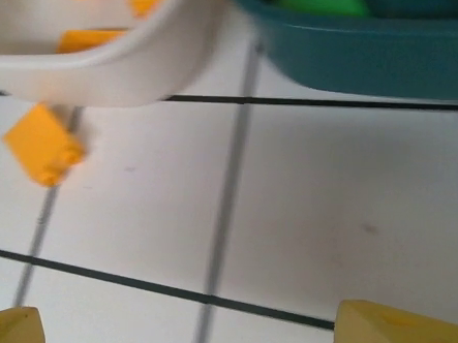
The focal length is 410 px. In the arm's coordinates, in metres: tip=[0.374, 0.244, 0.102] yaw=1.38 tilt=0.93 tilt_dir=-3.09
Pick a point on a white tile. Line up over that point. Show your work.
White tile: pixel (312, 212)
Where the gripper would land: (251, 339)
Error right in the picture ≈ 0.032 m
Error up in the picture ≈ 0.051 m
Picture right, in the arm's axes = (cos(yaw), sin(yaw)) = (cos(1.38), sin(1.38)) = (0.190, 0.982)
Picture up, in the arm's axes = (-sin(yaw), cos(yaw)) = (-0.982, 0.190)
Move = error right * picture right + error up * picture up = 0.032 * (0.190, 0.982) + 0.051 * (-0.982, 0.190) = (-0.044, 0.041) m
New position = tip + move = (0.374, 0.244) + (-0.044, 0.041) = (0.330, 0.285) m
Length of the move = sqrt((-0.044)^2 + 0.041^2) = 0.060 m
Already lined up (within 0.02 m)? 0.060 >= 0.02, so no
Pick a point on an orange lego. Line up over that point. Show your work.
Orange lego: pixel (44, 145)
Where the gripper would land: (251, 339)
Error right in the picture ≈ -0.101 m
Error up in the picture ≈ 0.100 m
Picture right, in the arm's axes = (cos(yaw), sin(yaw)) = (cos(1.38), sin(1.38)) = (0.190, 0.982)
Picture up, in the arm's axes = (-sin(yaw), cos(yaw)) = (-0.982, 0.190)
Move = error right * picture right + error up * picture up = -0.101 * (0.190, 0.982) + 0.100 * (-0.982, 0.190) = (-0.117, -0.080) m
New position = tip + move = (0.374, 0.244) + (-0.117, -0.080) = (0.257, 0.164) m
Length of the move = sqrt((-0.117)^2 + (-0.080)^2) = 0.142 m
Already lined up (within 0.02 m)? 0.142 >= 0.02, so no
